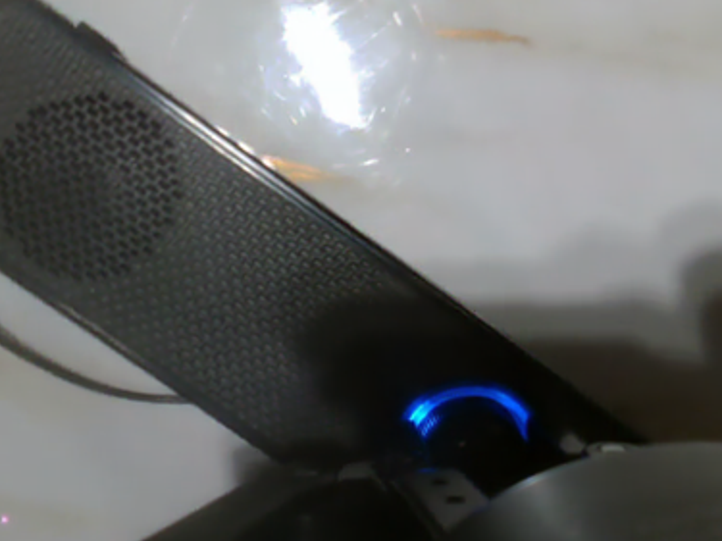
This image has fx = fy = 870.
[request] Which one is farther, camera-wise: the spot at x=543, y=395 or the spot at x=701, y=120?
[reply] Looks like the spot at x=701, y=120.
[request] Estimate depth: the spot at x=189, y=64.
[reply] Somewhere near 26.9 centimetres.
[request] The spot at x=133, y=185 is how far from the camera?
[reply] Depth: 21.1 centimetres.
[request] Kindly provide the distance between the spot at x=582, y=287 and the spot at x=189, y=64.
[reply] Around 13.4 centimetres.
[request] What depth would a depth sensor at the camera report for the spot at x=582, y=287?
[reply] I'd say 28.1 centimetres.
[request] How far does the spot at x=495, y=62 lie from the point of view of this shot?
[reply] 27.3 centimetres or so.
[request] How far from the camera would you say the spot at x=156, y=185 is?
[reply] Around 21.1 centimetres.
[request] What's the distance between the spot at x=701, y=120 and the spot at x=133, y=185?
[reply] That's roughly 16.8 centimetres.
